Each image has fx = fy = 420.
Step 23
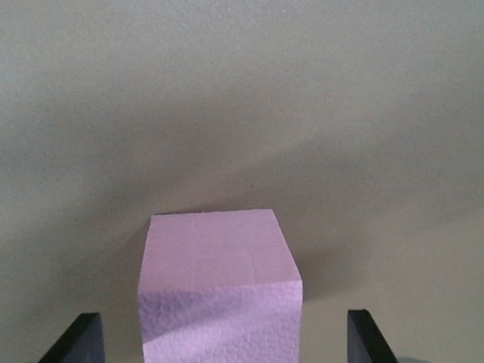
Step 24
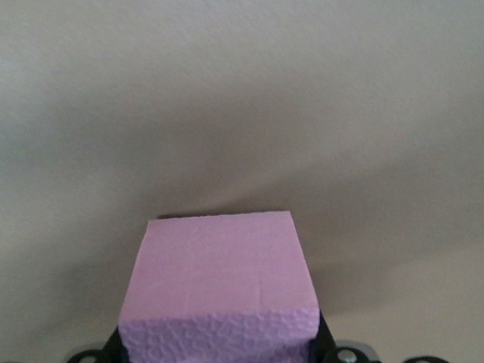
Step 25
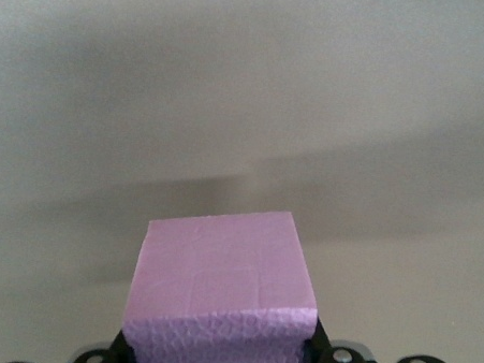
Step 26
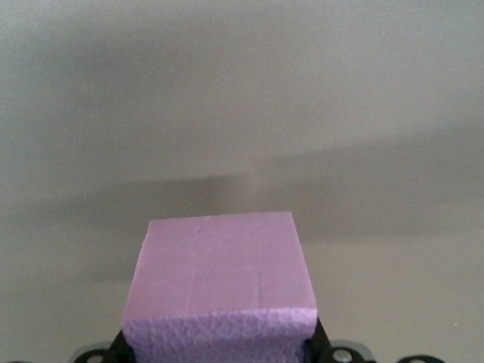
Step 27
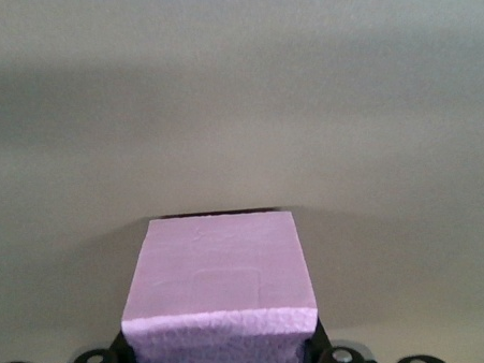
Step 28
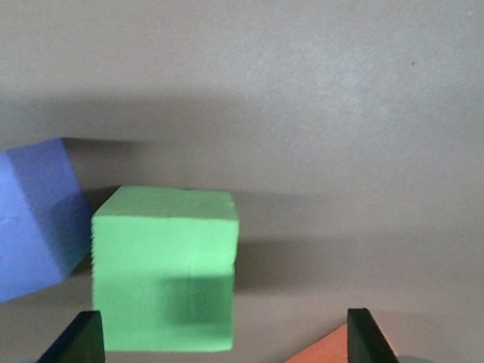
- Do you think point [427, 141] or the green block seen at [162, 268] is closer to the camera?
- The green block seen at [162, 268]
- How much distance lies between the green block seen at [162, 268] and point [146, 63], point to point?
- 10.7 cm
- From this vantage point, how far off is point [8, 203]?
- 16.8 cm
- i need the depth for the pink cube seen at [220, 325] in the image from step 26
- 12.0 cm
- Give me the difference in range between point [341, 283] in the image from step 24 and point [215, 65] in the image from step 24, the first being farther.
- 3.7 cm
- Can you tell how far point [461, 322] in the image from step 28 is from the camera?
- 25.2 cm
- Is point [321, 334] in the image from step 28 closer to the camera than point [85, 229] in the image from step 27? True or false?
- False
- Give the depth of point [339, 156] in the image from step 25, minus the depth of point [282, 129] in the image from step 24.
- 7.4 cm
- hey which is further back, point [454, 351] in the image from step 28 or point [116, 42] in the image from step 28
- Point [454, 351] in the image from step 28
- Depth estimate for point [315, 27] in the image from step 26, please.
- 20.7 cm
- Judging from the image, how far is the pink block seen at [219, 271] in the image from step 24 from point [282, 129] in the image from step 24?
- 6.1 cm
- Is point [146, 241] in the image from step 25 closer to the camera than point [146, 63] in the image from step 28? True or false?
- True
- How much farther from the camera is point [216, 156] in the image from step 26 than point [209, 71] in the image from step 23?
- 6.5 cm
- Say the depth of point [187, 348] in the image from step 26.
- 12.2 cm
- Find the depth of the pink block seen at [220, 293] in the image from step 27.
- 12.6 cm
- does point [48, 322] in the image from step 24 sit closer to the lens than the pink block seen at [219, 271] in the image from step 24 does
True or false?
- False
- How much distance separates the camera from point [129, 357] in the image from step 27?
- 12.3 cm
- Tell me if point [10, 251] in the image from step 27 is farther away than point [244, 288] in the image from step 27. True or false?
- True
